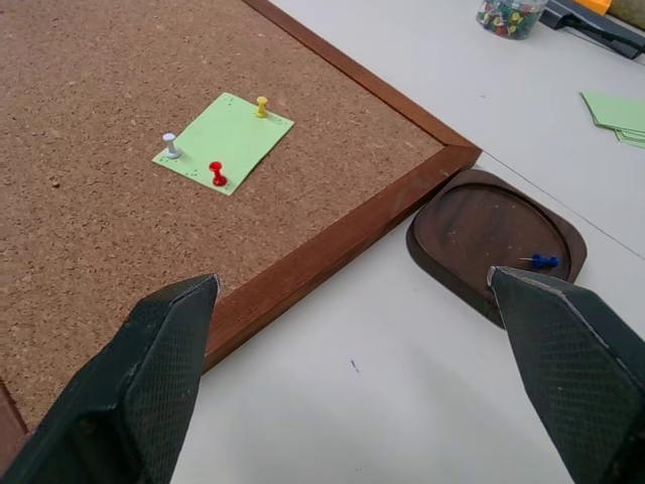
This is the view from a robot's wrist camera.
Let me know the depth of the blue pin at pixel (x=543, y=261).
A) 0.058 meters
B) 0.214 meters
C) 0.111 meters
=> B
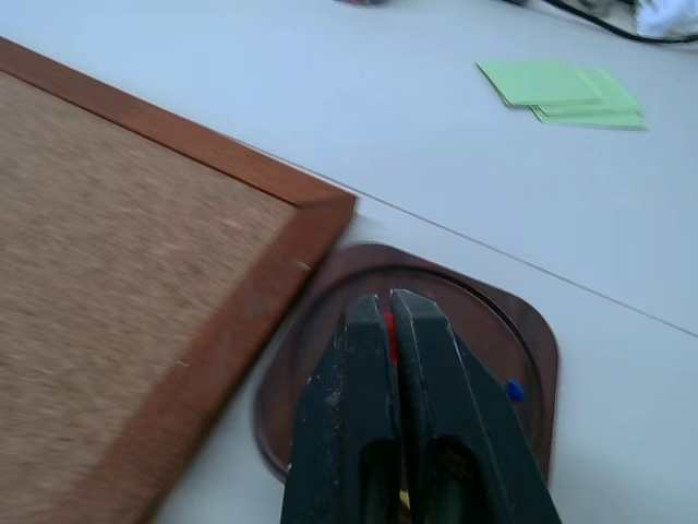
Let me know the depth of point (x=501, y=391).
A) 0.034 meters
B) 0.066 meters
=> B
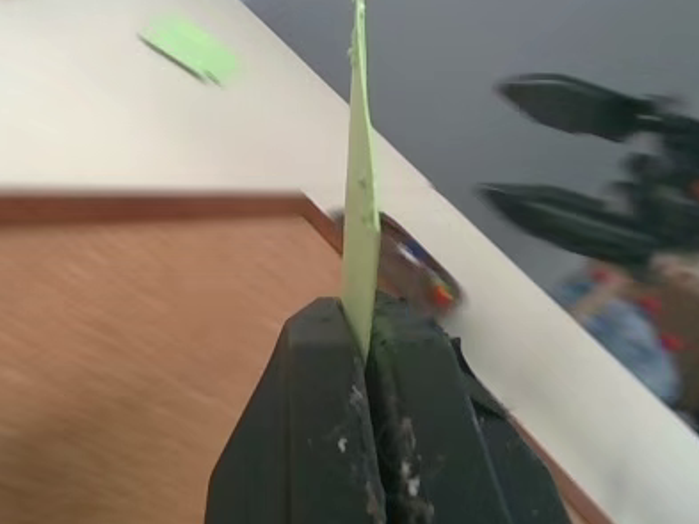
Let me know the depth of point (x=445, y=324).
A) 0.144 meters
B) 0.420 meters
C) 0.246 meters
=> B
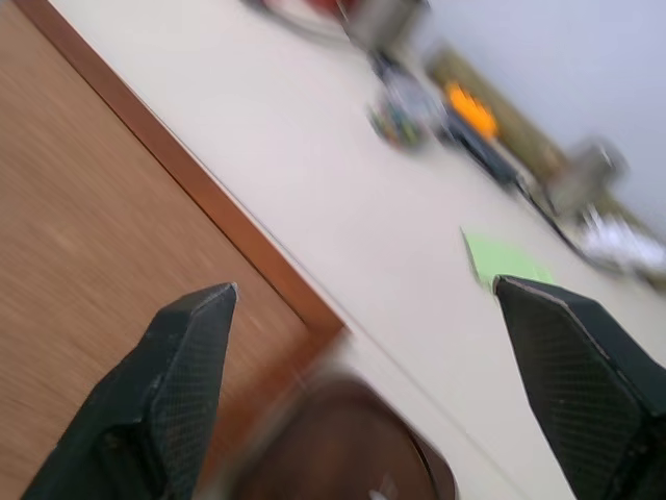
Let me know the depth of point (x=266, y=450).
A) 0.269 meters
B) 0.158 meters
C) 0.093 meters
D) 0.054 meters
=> B
